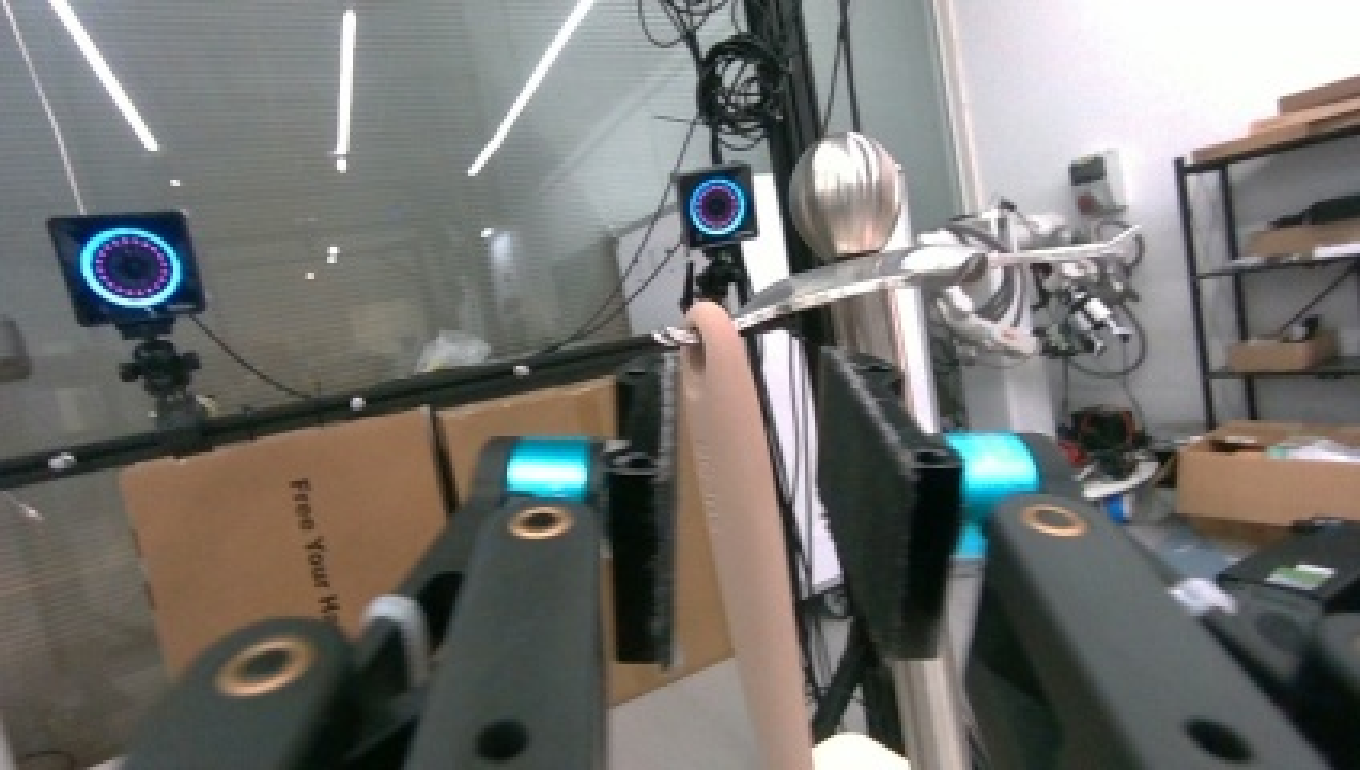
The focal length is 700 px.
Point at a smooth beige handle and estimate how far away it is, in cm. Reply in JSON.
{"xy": [720, 409], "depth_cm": 16.6}
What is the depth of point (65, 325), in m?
2.123
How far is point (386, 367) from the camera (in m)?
2.557
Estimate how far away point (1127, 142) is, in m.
2.862
